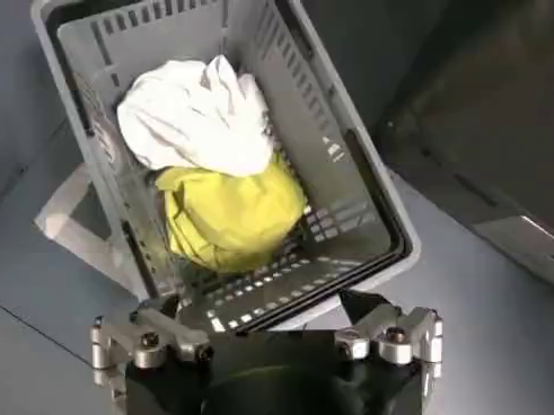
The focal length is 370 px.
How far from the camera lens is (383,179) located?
0.387m

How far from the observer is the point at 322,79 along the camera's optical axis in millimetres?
416

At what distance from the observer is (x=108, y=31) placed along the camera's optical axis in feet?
1.406

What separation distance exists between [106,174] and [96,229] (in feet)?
0.724

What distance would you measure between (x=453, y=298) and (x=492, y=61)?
381 millimetres

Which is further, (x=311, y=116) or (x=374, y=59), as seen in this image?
(x=374, y=59)

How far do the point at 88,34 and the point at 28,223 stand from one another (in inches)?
11.33

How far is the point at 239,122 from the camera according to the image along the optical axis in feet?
1.658

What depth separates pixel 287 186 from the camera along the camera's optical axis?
515 mm

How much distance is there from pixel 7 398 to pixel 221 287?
32.3 cm

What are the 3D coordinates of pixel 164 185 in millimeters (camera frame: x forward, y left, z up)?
(503, 156, 30)

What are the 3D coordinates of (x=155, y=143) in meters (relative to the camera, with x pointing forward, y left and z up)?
(0.491, 0.164, 0.086)

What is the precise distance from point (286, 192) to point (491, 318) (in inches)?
15.97

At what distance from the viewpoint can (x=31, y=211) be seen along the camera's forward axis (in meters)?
0.523

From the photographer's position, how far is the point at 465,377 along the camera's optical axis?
0.595 metres

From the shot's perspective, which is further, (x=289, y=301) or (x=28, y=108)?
(x=28, y=108)

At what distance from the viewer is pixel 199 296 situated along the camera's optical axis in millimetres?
536

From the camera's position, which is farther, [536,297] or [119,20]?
[536,297]

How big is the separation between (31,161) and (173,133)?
25.0 centimetres

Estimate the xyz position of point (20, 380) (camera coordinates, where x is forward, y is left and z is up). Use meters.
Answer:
(0.474, 0.349, -0.236)

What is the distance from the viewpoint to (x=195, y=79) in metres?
0.509
